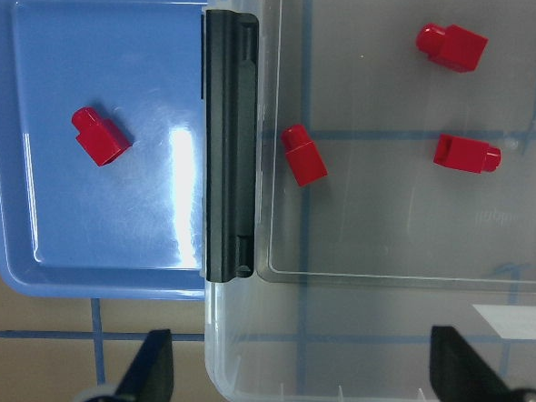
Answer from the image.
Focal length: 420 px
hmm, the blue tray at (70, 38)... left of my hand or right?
left

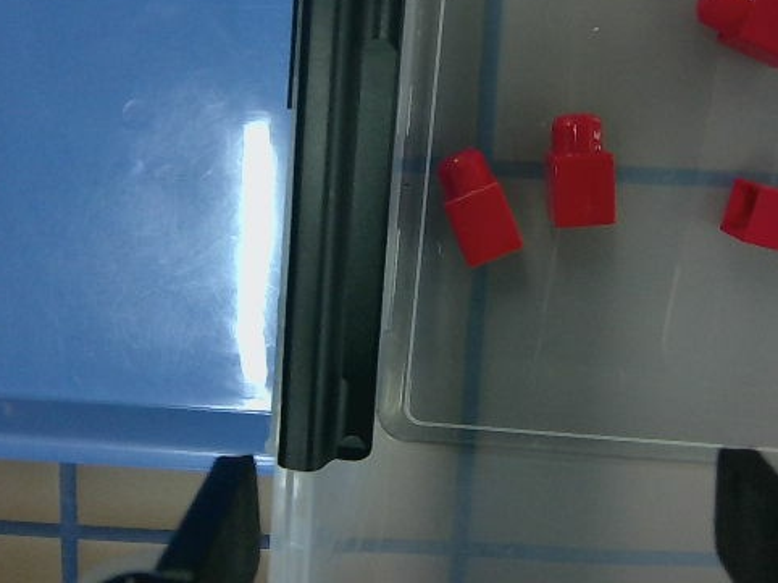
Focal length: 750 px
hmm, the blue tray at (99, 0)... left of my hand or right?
left

